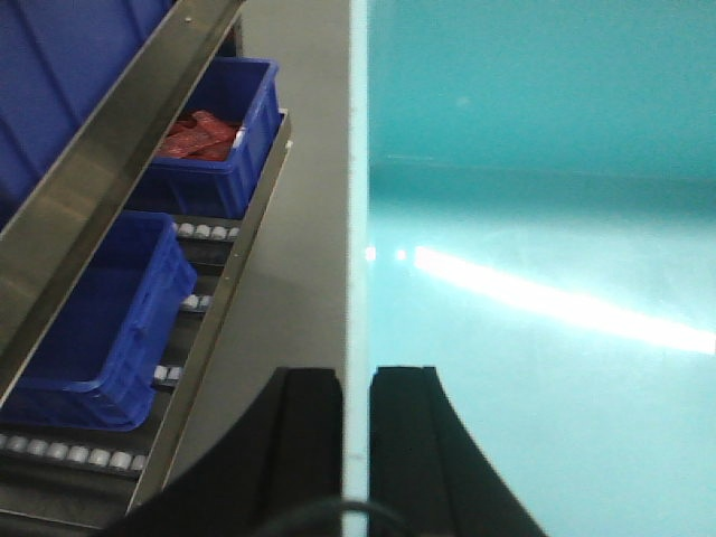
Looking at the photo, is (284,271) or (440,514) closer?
(440,514)

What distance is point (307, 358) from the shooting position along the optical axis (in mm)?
1266

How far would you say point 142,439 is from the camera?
88.6 centimetres

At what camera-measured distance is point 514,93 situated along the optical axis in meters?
0.23

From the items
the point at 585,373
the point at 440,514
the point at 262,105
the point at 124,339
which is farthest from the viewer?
the point at 262,105

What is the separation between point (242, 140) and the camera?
109.2 cm

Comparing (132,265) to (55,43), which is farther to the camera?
(132,265)

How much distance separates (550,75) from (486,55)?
0.091ft

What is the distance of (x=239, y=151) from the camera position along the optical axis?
42.43 inches

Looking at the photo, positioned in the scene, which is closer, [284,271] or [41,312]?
[41,312]

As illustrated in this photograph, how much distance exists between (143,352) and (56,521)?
0.913 feet

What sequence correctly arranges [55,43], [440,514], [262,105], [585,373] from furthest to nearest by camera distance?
[262,105] → [55,43] → [585,373] → [440,514]

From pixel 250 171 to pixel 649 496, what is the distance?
1037 millimetres

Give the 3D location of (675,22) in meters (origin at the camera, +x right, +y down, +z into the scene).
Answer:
(0.137, -0.092, 0.230)

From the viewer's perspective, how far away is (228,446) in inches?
3.35

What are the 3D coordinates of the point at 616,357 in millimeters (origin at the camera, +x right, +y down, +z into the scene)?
(105, 44, 215)

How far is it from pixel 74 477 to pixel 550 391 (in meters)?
0.88

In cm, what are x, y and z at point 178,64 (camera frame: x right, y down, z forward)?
(-21.5, -23.2, 71.7)

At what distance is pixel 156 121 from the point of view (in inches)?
26.56

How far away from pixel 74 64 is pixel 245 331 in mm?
879

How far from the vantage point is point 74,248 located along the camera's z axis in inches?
21.34

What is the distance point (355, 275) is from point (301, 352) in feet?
3.87

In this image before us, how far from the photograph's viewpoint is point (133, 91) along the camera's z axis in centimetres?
61.0
